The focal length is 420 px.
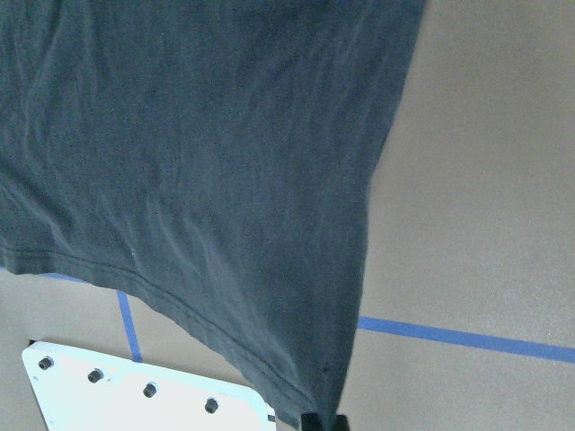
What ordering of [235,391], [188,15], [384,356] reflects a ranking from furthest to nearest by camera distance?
[235,391]
[384,356]
[188,15]

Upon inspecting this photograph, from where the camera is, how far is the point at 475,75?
204 millimetres

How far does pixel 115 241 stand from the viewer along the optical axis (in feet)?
1.005

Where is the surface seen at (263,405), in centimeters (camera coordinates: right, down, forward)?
(-1.9, 14.8, 32.1)

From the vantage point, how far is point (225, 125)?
0.249 meters

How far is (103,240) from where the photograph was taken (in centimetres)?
30.8

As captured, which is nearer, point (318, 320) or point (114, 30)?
point (318, 320)

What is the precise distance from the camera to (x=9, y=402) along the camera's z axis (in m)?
0.475

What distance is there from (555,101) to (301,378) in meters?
0.177

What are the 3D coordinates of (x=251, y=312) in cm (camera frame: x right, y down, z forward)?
(-2.3, 6.0, 25.3)

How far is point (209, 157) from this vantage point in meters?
0.258

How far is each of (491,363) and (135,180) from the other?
10.19 inches

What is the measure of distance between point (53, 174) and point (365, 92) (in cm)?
23.4

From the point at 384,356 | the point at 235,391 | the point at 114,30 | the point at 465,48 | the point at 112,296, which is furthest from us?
the point at 112,296

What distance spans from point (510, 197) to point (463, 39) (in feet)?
0.277

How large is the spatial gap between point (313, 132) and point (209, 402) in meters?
0.234

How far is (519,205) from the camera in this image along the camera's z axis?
218mm

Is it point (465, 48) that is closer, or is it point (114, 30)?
point (465, 48)

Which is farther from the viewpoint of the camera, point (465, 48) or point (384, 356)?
point (384, 356)

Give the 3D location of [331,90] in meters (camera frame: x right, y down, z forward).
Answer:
(0.023, -0.067, 0.224)

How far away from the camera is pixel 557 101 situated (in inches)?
7.74

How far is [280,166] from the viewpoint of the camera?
0.243 meters

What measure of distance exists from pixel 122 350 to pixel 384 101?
0.310 meters
